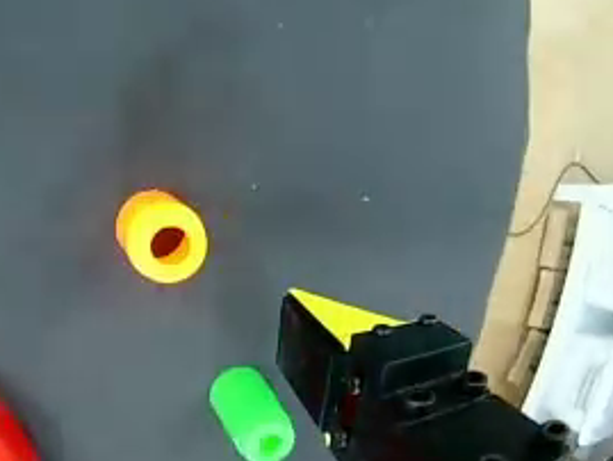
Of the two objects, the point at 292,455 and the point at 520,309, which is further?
the point at 520,309

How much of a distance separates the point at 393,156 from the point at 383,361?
174 mm

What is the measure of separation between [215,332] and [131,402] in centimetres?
5.3

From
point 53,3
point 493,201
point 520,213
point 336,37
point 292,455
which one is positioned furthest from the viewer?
point 520,213

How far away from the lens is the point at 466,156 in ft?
0.866

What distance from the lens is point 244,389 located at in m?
0.215

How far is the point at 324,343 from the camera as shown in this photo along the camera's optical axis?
10.3cm

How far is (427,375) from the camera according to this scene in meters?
0.087

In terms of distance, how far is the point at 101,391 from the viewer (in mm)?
206

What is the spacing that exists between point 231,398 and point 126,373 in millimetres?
50

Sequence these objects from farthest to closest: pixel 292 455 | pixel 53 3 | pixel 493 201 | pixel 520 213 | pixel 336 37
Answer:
pixel 520 213
pixel 493 201
pixel 292 455
pixel 336 37
pixel 53 3

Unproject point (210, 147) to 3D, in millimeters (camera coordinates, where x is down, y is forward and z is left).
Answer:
(-37, 209, 42)

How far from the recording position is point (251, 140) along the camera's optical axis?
0.215 meters

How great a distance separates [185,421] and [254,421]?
0.162 ft

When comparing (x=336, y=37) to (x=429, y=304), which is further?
(x=429, y=304)

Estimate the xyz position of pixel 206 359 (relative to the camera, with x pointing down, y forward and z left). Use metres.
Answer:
(0.062, 0.222, 0.044)

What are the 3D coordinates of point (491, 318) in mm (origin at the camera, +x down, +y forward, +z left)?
(262, 1300, -543)

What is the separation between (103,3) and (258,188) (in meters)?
0.110

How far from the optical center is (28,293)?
7.36 inches

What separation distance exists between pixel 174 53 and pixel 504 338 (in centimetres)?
139.0

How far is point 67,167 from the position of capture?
18.6cm

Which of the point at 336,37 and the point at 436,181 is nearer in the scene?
the point at 336,37

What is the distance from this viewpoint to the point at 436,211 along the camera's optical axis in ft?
0.852
